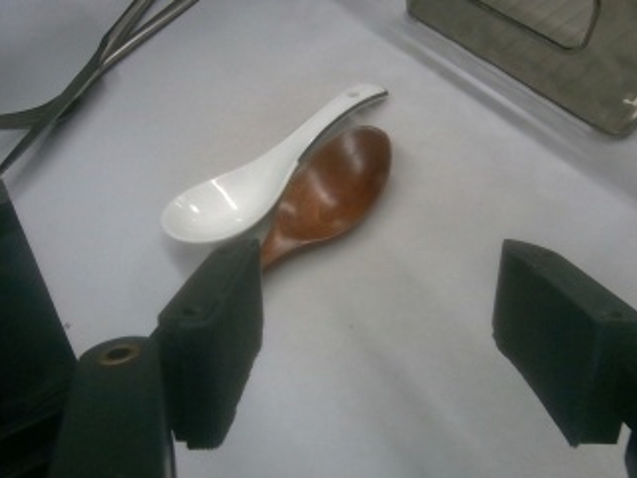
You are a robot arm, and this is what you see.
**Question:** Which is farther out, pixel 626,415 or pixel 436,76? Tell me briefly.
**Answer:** My answer is pixel 436,76.

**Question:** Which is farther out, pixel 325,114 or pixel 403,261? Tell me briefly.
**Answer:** My answer is pixel 325,114.

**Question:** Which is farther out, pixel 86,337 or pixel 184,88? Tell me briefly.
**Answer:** My answer is pixel 184,88.

